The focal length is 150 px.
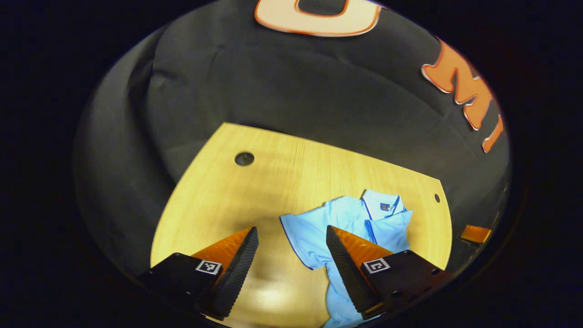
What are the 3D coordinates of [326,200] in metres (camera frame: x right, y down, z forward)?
(0.091, 0.099, 0.361)

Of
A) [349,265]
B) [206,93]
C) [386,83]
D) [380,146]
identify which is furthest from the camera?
[380,146]

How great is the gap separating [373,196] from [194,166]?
53.4cm

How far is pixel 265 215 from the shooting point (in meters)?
0.31

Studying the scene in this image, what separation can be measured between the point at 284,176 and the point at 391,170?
1.379 feet

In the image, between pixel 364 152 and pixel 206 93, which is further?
pixel 364 152

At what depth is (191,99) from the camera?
349 mm

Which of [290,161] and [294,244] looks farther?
[290,161]

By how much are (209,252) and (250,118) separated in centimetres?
46.0

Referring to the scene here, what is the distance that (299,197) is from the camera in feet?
1.17

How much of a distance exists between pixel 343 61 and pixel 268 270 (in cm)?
55.8

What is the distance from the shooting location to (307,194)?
365 mm

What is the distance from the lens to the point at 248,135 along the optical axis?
1.549 feet

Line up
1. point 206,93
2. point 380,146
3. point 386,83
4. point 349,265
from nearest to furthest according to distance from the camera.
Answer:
1. point 349,265
2. point 386,83
3. point 206,93
4. point 380,146

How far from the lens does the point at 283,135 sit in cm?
50.1

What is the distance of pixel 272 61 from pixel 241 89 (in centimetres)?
13.3

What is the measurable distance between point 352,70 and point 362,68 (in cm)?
2.8

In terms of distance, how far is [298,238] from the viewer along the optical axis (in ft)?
0.90

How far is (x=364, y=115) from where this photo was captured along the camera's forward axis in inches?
14.12

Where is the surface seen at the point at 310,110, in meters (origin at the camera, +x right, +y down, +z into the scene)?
(0.056, -0.188, 0.395)

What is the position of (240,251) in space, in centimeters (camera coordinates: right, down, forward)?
(-4.1, 7.9, 9.5)

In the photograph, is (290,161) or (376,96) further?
(290,161)

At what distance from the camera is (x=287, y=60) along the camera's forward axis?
0.28m
